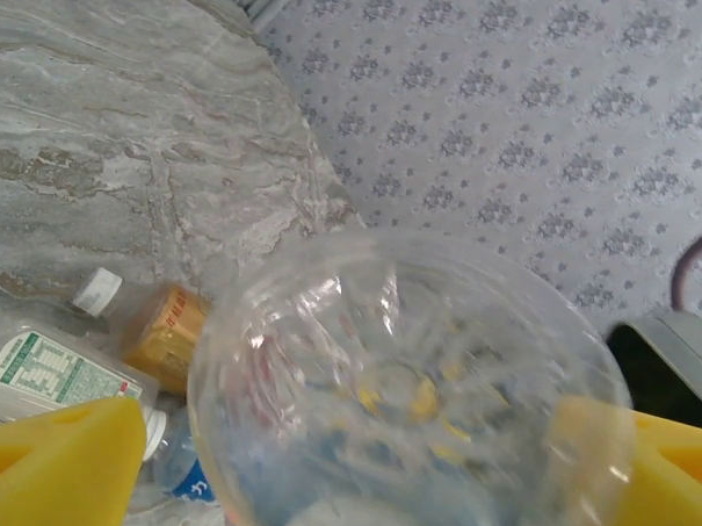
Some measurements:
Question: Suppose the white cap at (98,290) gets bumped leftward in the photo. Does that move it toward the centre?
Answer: no

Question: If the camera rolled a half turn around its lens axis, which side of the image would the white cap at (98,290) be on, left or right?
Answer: right

